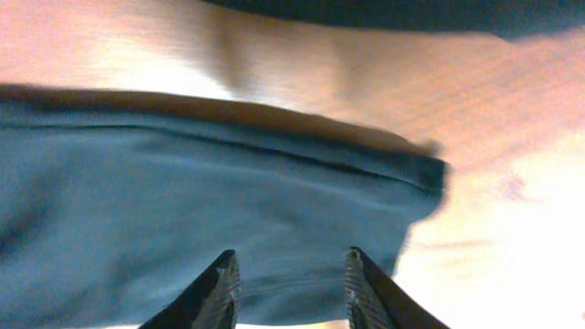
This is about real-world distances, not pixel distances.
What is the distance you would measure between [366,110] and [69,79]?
0.411ft

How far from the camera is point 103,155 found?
13.2 centimetres

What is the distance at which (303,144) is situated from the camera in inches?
5.57

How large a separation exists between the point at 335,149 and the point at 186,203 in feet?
0.261

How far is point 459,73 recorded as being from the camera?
0.135 meters

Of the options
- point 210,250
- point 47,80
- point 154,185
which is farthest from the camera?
point 210,250

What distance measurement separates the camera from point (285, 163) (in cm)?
14.6

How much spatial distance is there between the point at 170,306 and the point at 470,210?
0.178m

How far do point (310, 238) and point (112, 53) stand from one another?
0.432ft

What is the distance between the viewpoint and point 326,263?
0.183 metres

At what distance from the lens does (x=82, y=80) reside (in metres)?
0.117

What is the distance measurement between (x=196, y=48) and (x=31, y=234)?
12.4 cm

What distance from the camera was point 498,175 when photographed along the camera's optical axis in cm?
16.7

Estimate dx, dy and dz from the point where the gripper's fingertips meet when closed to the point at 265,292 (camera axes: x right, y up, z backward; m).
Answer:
(-0.015, -0.048, -0.094)

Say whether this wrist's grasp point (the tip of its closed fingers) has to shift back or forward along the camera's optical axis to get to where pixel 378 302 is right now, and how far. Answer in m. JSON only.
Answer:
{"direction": "back", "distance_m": 0.032}

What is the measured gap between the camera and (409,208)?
17.1 cm

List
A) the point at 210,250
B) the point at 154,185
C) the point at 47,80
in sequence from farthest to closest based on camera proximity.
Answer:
the point at 210,250 → the point at 154,185 → the point at 47,80

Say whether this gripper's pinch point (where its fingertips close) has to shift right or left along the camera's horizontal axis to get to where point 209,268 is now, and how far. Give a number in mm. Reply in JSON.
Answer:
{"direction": "left", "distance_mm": 21}

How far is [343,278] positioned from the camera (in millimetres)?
192

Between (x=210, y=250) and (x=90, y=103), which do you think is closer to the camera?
(x=90, y=103)

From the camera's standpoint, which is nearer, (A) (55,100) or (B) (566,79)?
(A) (55,100)

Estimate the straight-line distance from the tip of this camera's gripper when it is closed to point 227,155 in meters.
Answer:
0.066

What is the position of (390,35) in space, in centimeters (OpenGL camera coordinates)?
(4.2, 5.3, -12.3)

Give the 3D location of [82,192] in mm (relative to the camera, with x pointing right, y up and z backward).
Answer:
(-98, -14, -139)

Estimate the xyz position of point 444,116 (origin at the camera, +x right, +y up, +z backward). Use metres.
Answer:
(0.076, 0.023, -0.145)

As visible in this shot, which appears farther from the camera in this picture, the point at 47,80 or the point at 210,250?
the point at 210,250

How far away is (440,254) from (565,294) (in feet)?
0.443
